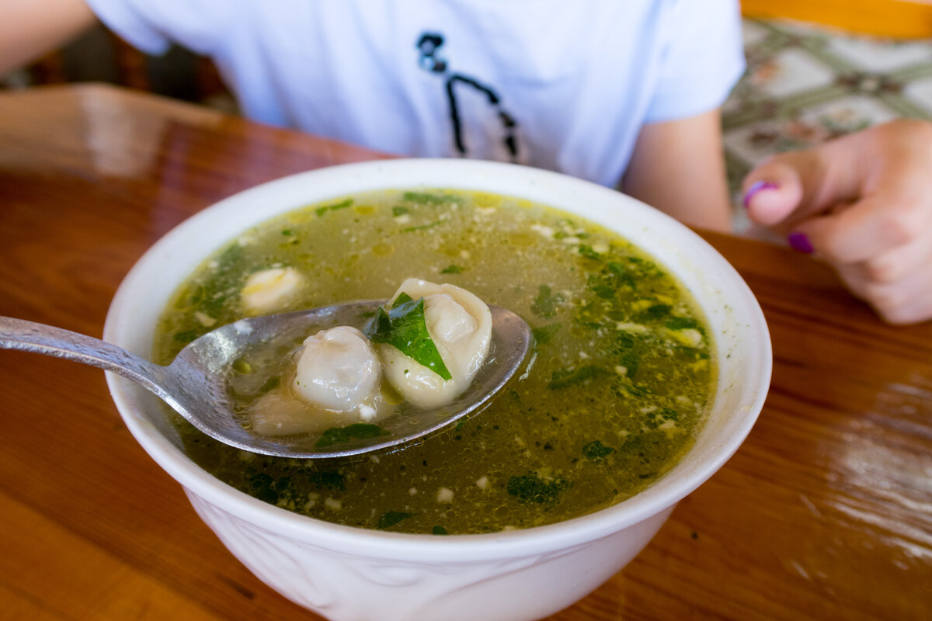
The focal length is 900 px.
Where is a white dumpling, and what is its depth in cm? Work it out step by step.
Position in the image: (450, 341)
Edges: (416, 404), (464, 289)
Apparent size = sqrt((464 - 416)^2 + (404 - 289)^2) = 125 px
Physical size ≈ 3.1 cm
Depth = focal length * physical size / apparent size = 900 * 3.1 / 125 = 22.3 cm
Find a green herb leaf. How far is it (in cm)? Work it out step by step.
Position in the image: (408, 333)
Edges: (381, 307), (450, 378)
Apparent size = sqrt((450 - 381)^2 + (378 - 307)^2) = 99 px
Physical size ≈ 2.4 cm
Depth = focal length * physical size / apparent size = 900 * 2.4 / 99 = 21.8 cm
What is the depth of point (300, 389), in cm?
21.1
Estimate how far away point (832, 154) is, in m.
0.318
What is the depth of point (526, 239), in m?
0.274
